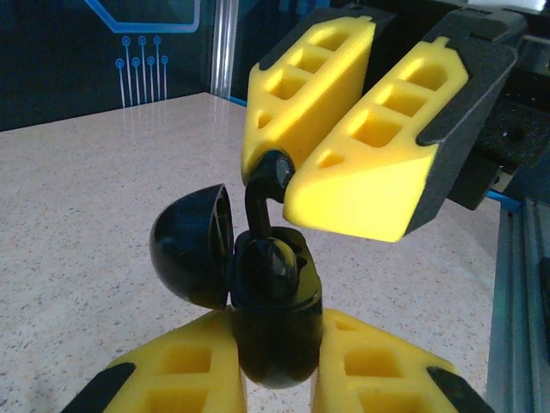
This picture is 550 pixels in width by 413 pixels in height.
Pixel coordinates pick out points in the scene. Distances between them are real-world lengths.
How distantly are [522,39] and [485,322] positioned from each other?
32.7cm

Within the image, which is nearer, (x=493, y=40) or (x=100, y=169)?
(x=493, y=40)

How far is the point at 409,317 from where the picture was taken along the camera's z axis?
32.9cm

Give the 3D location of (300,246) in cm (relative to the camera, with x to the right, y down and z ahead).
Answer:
(0.6, 1.0, 8.6)

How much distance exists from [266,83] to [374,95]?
1.28 inches

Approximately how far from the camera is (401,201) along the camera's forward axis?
8.7cm

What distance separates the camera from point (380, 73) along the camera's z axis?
0.402ft

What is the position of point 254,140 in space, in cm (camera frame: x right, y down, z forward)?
(-0.6, -1.8, 9.2)

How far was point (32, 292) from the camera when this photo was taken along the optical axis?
0.287 m

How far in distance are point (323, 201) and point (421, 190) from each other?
0.084 ft

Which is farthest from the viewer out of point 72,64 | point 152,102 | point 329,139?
point 152,102

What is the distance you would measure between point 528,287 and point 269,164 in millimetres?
462

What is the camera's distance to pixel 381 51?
0.378ft

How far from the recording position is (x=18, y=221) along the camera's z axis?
1.171 ft

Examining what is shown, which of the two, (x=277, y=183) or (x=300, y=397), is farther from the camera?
(x=300, y=397)

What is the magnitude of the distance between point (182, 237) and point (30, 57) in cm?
62.2

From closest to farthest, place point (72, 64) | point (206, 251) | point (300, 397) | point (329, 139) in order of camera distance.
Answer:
point (206, 251) < point (329, 139) < point (300, 397) < point (72, 64)

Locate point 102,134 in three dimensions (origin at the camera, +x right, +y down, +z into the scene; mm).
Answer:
(-292, -121, 564)

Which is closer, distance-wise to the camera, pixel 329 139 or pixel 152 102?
pixel 329 139

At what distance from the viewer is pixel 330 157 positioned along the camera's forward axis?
85 millimetres

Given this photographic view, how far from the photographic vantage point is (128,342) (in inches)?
10.35

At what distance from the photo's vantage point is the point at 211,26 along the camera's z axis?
795 millimetres

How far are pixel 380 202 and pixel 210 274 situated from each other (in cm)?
4.8
